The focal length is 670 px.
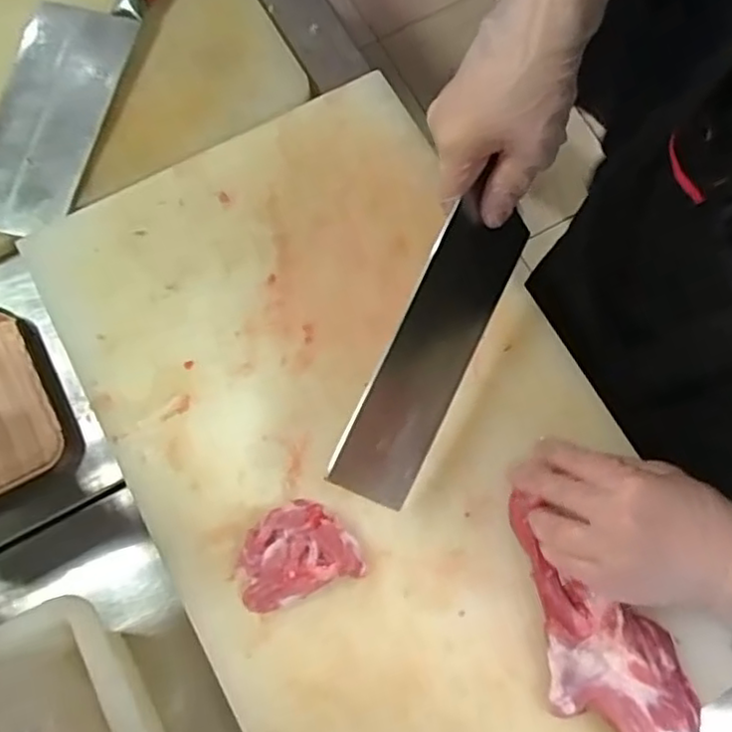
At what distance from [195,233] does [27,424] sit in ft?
0.58

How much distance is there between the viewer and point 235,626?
0.42 metres

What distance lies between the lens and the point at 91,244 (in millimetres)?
493

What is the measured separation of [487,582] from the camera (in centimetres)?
41.3

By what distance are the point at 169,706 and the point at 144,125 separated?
16.53 inches

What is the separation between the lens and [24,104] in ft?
1.78

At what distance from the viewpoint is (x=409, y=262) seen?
1.577ft

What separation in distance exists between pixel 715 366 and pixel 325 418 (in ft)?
0.80

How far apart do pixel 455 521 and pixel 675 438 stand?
171 mm

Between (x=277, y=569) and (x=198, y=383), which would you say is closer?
(x=277, y=569)

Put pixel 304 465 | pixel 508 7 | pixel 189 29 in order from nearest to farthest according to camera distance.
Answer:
pixel 508 7 → pixel 304 465 → pixel 189 29

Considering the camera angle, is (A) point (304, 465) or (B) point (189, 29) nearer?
(A) point (304, 465)

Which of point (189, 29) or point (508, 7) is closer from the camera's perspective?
point (508, 7)

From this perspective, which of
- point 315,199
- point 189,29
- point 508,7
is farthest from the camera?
point 189,29

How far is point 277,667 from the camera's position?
40.6 cm

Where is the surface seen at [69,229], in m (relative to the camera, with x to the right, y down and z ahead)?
(-0.210, -0.097, 0.501)

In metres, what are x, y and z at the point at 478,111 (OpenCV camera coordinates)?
(0.060, -0.131, 0.346)

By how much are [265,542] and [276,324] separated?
0.493ft

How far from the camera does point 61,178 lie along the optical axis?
53.7 cm

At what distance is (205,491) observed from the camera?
43.7cm

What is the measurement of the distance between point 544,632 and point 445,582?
0.07 metres

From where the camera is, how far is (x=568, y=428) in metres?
0.43

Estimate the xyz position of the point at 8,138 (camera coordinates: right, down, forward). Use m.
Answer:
(-0.271, -0.173, 0.544)
